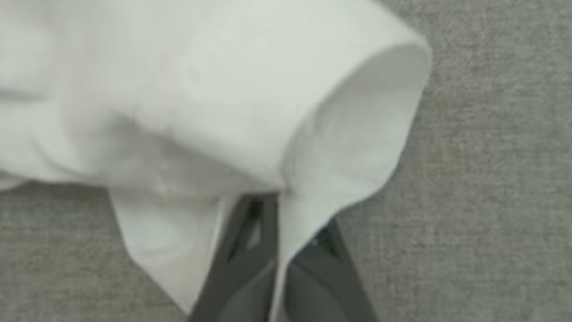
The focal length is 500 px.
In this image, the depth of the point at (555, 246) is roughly 0.097 m.
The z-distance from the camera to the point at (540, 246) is 0.097 m.
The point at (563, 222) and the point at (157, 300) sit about 0.078 m from each other.
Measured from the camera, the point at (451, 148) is 0.099 m away.
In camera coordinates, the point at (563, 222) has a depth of 0.098 m.
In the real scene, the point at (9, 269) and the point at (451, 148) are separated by 0.088 m, point to point.
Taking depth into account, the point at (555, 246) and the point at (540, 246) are 0.003 m apart.
